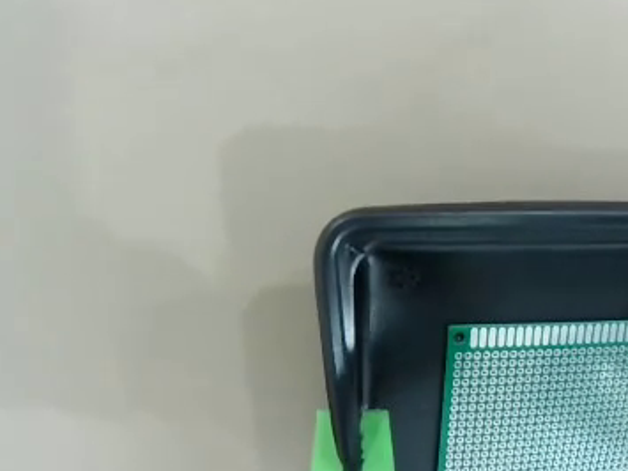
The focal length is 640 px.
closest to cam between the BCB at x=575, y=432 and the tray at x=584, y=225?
The tray.
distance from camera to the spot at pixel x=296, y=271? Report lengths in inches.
Around 6.2 inches.
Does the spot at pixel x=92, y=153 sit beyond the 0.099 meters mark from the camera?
Yes.
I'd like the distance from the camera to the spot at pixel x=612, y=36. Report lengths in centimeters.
Around 14.5 centimeters.
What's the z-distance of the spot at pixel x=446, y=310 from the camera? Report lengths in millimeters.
Around 158 millimeters.
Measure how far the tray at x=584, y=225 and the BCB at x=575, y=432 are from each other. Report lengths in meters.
Around 0.070 meters.
